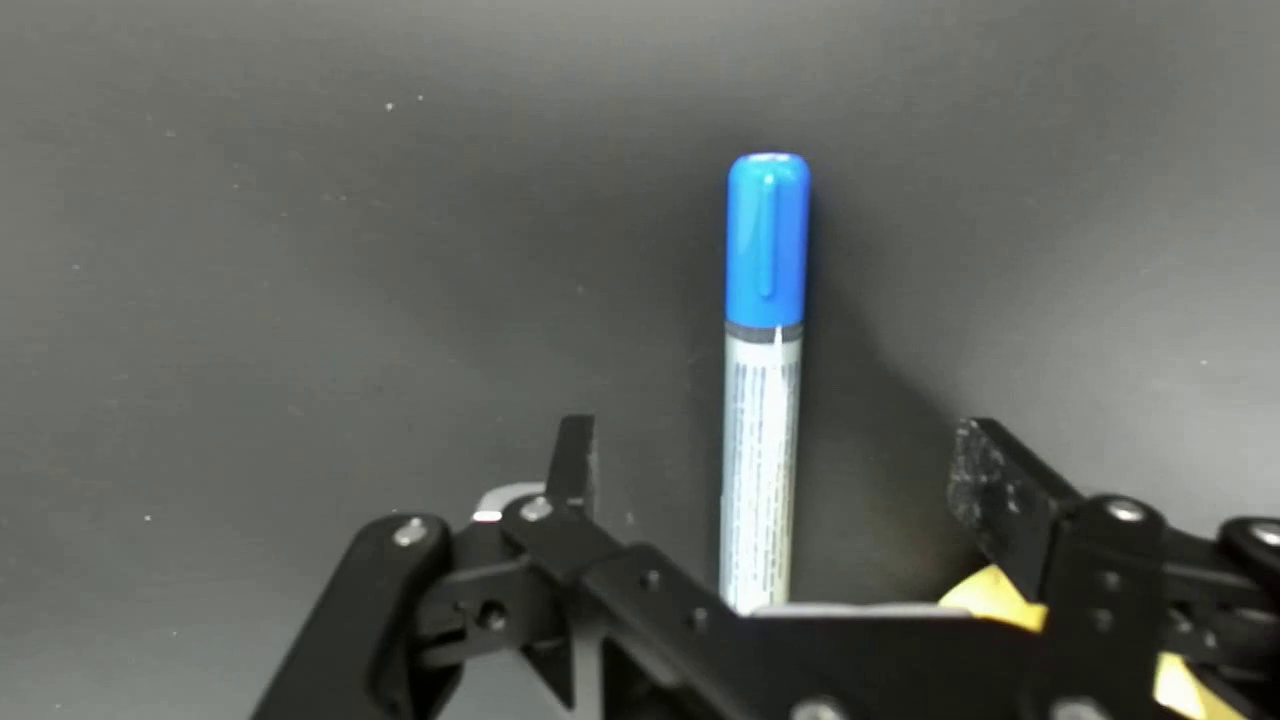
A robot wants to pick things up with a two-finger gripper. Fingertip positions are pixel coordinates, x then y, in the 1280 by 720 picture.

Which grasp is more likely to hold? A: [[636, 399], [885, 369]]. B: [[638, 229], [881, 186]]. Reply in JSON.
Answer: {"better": "A", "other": "off_balance"}

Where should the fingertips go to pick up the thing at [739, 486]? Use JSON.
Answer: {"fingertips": [[681, 395], [841, 395]]}

